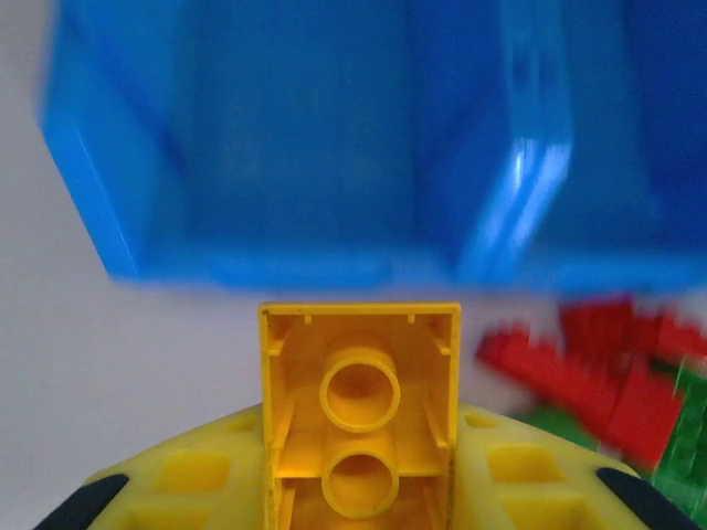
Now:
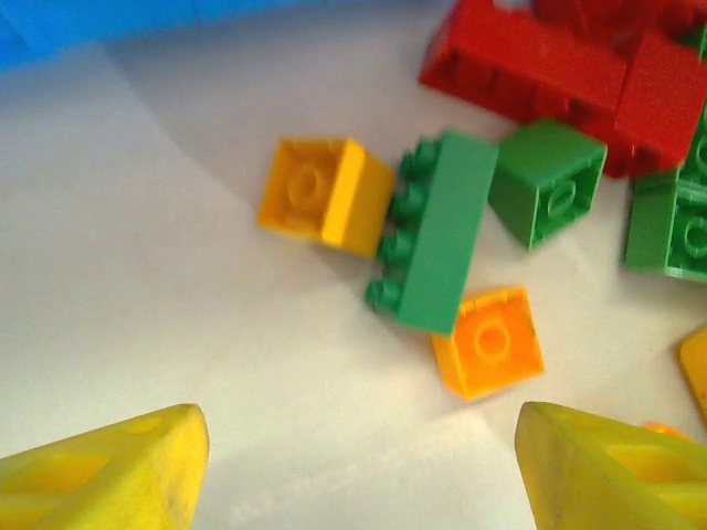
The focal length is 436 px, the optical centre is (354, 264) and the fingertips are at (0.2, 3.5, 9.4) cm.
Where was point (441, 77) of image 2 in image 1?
[490, 360]
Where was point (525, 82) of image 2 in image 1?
[545, 386]
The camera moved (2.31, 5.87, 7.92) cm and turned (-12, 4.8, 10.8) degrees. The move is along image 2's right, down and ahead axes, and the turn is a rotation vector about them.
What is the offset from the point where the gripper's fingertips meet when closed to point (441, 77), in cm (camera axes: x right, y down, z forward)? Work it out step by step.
In image 1: (490, 360)
Lens distortion: small
With the camera's turn undone = (490, 360) rotated by (12, -4.8, -10.8) degrees = (455, 244)
Shift in y = 244 - 77 = 167 px
Pixels from centre = 244 - 264 = -20 px
Depth = (focal length · move down - pixels from centre · move ahead) / shift = (436 · 5.87 - (-20) · 7.92) / 167 = (2559.32 - (-158.4)) / 167 = 2717.72 / 167 = 16.3 cm
Right of the camera = (x - centre x) · depth / focal length = (441 - 354) · 16.3 / 436 = 3.3 cm
Down from the camera = (y - centre y) · depth / focal length = (77 - 264) · 16.3 / 436 = -7.0 cm
From the fingertips = (right, down, depth) - fingertips = (3.3, -7.0, 16.3) - (0.2, 3.5, 9.4) = (3.1, -10.5, 6.9) cm
Between the fingers? no
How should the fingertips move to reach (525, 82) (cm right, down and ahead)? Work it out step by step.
In image 1: (545, 386)
Lens distortion: small
With the camera's turn undone = (545, 386) rotated by (12, -4.8, -10.8) degrees = (508, 258)
Shift in y = 258 - 82 = 176 px
Pixels from centre = 258 - 264 = -6 px
Depth = (focal length · move down - pixels from centre · move ahead) / shift = (436 · 5.87 - (-6) · 7.92) / 176 = (2559.32 - (-47.52)) / 176 = 2606.84 / 176 = 14.8 cm
Right of the camera ≈ 5.9 cm
Down from the camera ≈ -6.3 cm
From the fingertips = (right, down, depth) - fingertips = (5.9, -6.3, 14.8) - (0.2, 3.5, 9.4) = (5.7, -9.8, 5.4) cm
Between the fingers? no
